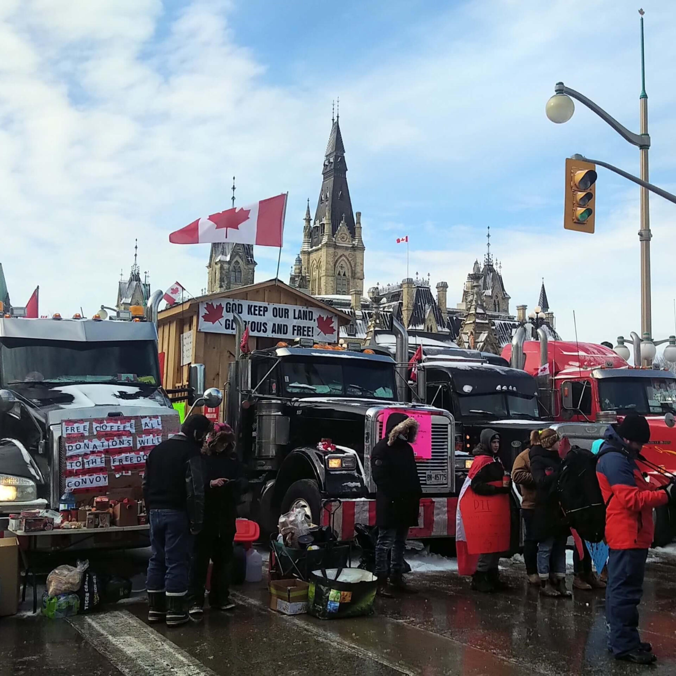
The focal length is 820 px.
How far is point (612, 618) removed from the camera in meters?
5.98

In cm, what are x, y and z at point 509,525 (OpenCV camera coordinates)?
(179, 197, 854)

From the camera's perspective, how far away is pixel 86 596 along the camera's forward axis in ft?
23.4

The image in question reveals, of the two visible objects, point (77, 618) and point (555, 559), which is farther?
point (555, 559)

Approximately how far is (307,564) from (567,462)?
2708 mm

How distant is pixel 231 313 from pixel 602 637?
9.86 m

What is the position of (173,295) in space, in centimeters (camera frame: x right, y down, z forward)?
(-350, -90, 1739)

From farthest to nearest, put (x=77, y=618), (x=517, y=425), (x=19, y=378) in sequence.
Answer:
(x=517, y=425)
(x=19, y=378)
(x=77, y=618)

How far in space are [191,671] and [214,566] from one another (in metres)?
1.89

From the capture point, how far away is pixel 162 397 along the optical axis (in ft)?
34.6

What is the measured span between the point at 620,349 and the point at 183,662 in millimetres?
15967

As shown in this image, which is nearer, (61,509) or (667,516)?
(61,509)

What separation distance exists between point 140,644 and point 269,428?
15.6ft

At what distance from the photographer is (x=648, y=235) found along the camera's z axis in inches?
669

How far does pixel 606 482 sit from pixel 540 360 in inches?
407

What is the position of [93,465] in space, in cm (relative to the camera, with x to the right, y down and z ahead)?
(-261, 136, 869)

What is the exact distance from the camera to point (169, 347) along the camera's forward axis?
1575 cm

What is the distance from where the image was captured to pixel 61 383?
10.2m

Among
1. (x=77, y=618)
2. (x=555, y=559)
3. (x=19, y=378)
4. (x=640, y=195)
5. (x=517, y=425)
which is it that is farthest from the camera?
(x=640, y=195)

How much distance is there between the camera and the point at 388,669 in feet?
18.4

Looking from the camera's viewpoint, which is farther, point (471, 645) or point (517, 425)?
point (517, 425)

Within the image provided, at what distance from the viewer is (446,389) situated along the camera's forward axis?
1351 centimetres

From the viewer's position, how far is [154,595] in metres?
6.79
